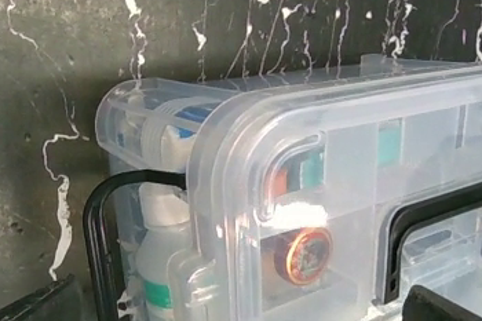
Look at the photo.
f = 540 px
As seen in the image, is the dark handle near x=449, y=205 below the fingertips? No.
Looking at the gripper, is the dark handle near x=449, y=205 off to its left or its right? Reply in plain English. The dark handle near x=449, y=205 lies to the gripper's right.
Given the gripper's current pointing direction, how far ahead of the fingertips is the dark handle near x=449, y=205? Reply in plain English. Measured along the approach axis, the fingertips are short of the dark handle near x=449, y=205 by 2.6in.
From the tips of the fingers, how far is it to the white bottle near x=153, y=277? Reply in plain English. The separation between the fingertips and the white bottle near x=153, y=277 measures 4.8in.
